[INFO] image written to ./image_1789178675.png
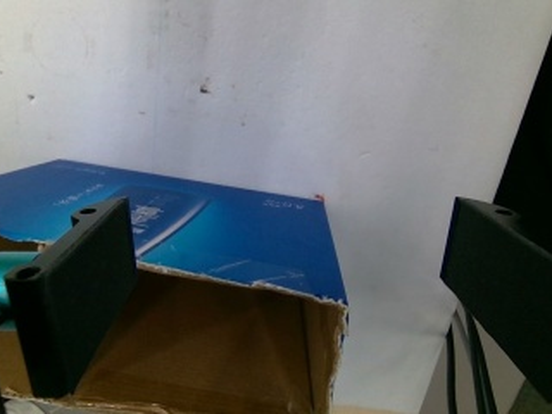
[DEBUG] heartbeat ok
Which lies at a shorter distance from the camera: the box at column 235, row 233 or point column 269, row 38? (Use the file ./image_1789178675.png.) The box at column 235, row 233
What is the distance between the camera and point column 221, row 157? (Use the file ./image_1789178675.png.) 32.2 cm
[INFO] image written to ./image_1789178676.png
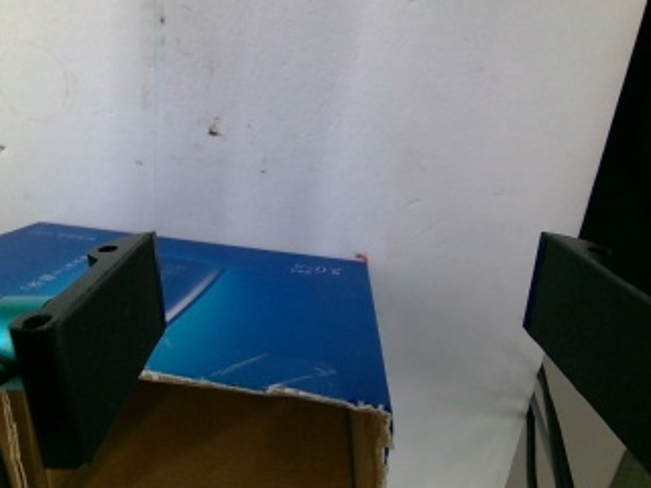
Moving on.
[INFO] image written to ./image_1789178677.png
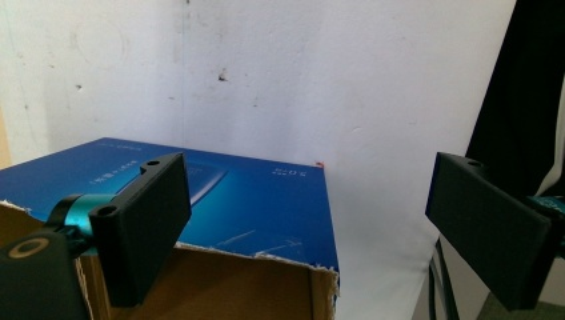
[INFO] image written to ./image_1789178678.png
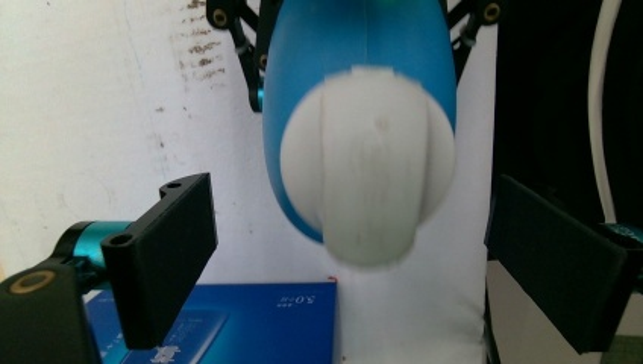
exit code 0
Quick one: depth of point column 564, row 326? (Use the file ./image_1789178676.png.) 9.5 cm
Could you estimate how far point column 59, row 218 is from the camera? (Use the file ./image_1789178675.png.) 20.3 cm
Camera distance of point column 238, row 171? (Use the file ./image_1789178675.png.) 32.6 cm
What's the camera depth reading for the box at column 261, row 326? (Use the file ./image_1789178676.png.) 20.6 cm
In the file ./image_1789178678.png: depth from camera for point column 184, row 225 8.6 cm
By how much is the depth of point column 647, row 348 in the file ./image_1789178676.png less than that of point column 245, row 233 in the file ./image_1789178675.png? 15.9 cm
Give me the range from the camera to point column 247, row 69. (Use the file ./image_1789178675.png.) 30.1 cm
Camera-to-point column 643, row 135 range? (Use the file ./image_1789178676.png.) 36.7 cm
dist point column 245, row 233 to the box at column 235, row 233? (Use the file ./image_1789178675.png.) 0.7 cm
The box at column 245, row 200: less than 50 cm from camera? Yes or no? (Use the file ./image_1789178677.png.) Yes
